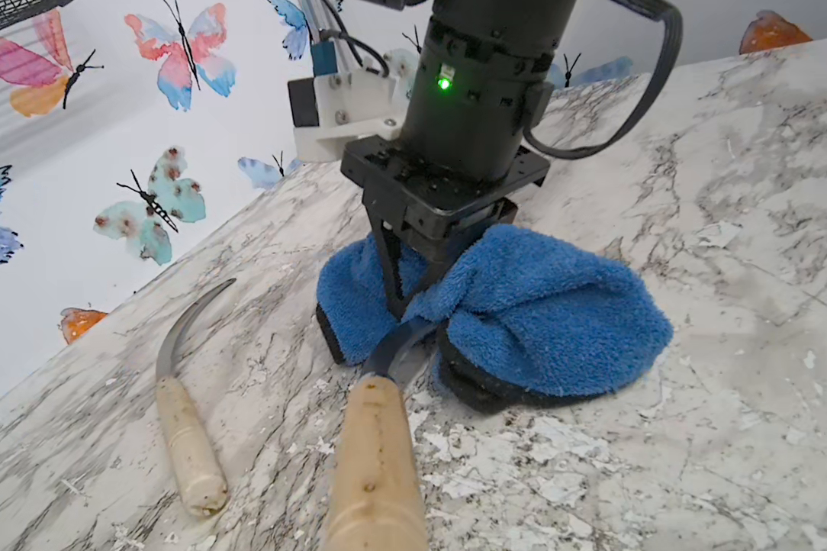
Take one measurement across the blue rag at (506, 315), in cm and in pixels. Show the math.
Physical size ~ 18.4 cm
Opposite edges: (322, 331), (654, 304)
Size in pixels = sqrt((654 - 322)**2 + (331 - 304)**2) = 333 px
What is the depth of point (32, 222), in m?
0.56
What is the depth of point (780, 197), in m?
0.30
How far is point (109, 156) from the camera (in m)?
0.61
